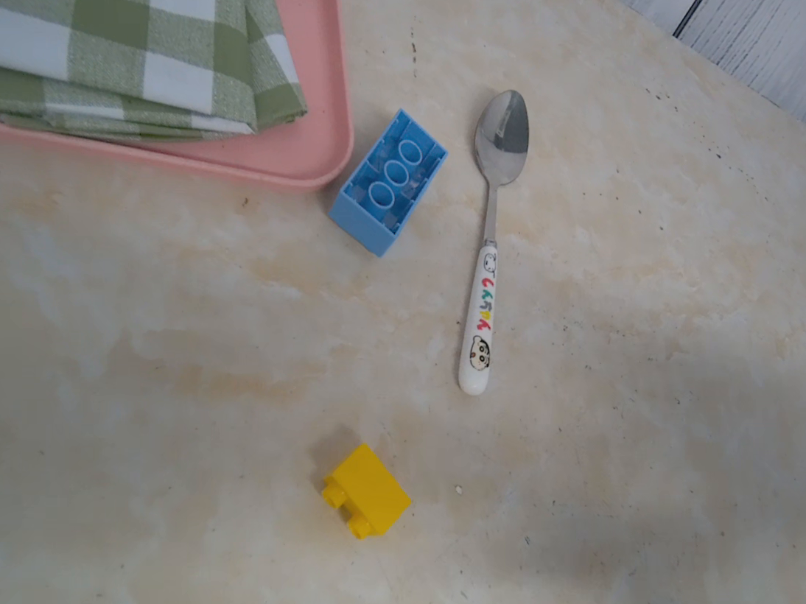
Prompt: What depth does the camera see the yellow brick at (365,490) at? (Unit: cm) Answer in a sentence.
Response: The distance between the lens and the yellow brick at (365,490) is 20.3 cm.

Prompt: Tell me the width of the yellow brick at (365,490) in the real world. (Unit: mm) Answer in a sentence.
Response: The estimated width of the yellow brick at (365,490) is 32 mm.

